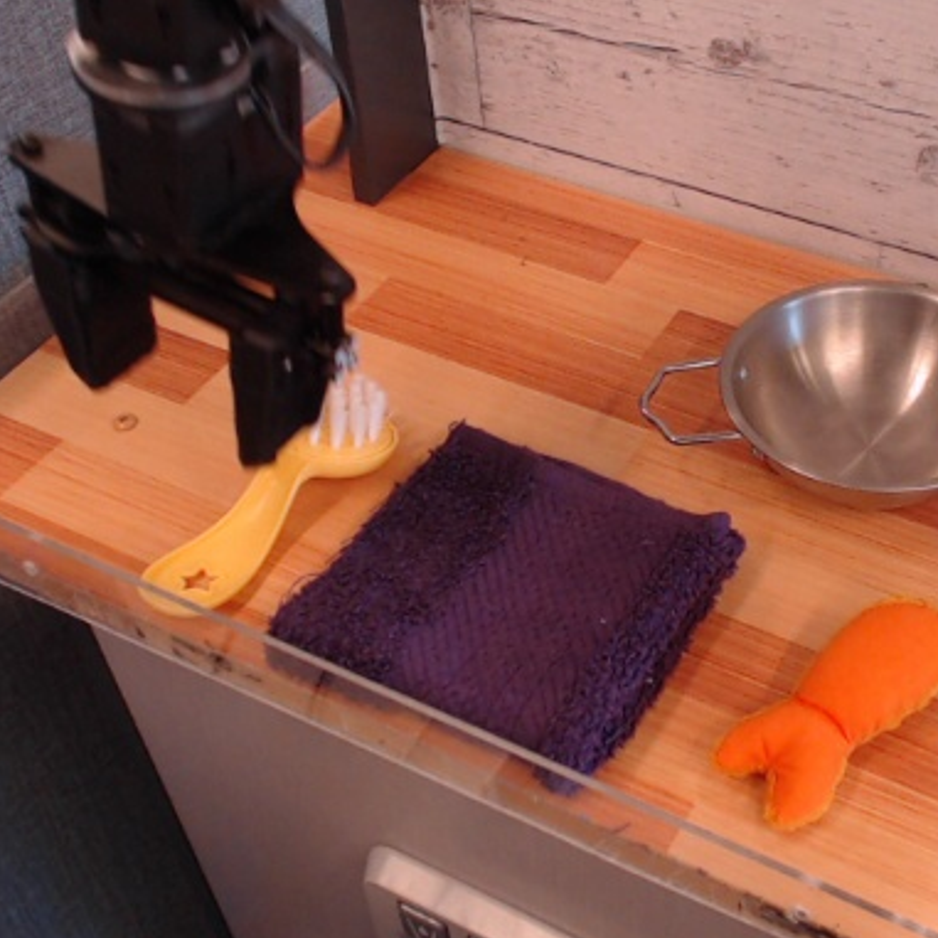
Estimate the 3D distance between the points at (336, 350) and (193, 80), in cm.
7.3
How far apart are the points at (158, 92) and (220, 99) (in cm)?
1.4
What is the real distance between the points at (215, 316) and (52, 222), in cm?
4.9
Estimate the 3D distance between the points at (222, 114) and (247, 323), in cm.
5.2
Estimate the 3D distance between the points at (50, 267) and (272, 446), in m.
0.07
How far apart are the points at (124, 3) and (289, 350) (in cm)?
8.9
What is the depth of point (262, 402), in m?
0.38
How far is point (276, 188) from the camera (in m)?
0.39
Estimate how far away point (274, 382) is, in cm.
37.7
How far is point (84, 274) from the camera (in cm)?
39.6
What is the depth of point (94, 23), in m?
0.33
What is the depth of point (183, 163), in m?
0.35
